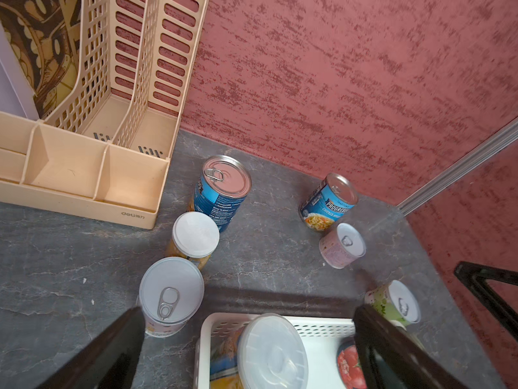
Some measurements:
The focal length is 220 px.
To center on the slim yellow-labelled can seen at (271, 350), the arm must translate right.
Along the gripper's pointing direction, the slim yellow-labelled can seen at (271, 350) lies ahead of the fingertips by 5cm.
